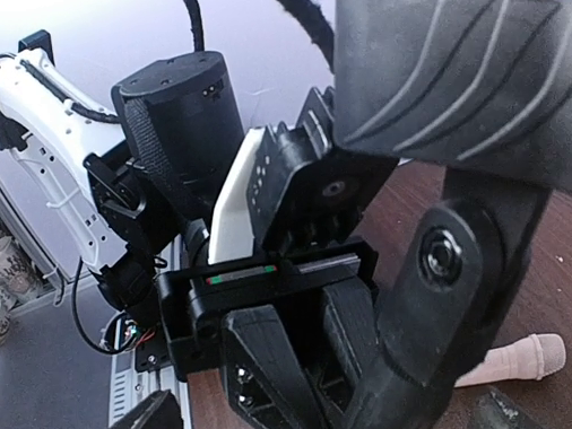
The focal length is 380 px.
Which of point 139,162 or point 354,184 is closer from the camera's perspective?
point 354,184

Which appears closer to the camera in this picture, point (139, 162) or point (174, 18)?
point (139, 162)

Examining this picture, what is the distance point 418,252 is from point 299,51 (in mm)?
630

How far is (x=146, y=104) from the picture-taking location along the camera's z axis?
0.17 metres

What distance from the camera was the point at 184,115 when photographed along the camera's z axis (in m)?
0.17

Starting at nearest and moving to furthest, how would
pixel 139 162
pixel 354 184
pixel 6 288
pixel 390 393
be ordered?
1. pixel 390 393
2. pixel 354 184
3. pixel 139 162
4. pixel 6 288

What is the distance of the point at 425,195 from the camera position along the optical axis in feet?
2.04

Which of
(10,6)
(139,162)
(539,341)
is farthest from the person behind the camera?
(10,6)

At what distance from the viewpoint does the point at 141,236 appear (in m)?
0.24

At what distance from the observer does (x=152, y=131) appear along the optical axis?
176 mm

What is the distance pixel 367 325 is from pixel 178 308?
7.5 centimetres

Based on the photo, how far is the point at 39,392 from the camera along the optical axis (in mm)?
506

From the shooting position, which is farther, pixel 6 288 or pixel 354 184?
pixel 6 288

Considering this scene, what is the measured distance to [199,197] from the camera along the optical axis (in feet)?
0.64

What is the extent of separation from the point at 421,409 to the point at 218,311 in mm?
81

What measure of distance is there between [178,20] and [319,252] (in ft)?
1.77

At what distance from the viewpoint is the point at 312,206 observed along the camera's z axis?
10.9cm

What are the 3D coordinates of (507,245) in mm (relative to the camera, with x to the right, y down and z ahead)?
(36, 5, 56)

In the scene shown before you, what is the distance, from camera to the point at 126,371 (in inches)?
19.83

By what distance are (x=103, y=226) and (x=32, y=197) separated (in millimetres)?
322

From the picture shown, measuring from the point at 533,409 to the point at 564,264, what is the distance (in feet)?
0.71

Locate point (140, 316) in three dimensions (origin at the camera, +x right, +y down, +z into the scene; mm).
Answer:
(-216, 150, 527)

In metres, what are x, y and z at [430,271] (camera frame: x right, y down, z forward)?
(0.026, 0.010, 0.065)
